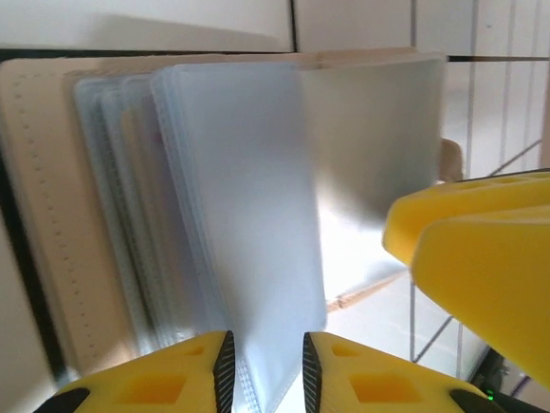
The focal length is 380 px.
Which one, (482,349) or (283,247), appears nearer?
(283,247)

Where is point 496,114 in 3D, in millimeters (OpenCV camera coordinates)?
(196, -81, 336)

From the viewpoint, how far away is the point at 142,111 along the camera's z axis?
0.095m

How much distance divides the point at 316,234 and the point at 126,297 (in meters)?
0.066

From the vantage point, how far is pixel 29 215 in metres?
0.081

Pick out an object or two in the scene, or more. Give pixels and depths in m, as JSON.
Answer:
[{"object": "tan cover", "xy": [33, 200], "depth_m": 0.081}]

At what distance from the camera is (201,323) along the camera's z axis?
0.353ft

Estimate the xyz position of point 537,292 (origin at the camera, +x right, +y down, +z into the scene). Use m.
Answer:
(0.046, 0.015, 0.066)

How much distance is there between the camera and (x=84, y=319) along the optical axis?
3.61 inches

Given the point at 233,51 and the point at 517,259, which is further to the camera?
the point at 233,51

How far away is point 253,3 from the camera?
12.1 centimetres

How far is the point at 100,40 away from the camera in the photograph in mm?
88

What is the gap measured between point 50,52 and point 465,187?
0.115 m

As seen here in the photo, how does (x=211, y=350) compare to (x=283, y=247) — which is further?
(x=283, y=247)

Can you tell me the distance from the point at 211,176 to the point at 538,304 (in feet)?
0.244

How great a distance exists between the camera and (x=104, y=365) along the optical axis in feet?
0.316

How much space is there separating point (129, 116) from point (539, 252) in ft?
0.301

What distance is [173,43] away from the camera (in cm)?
10.2
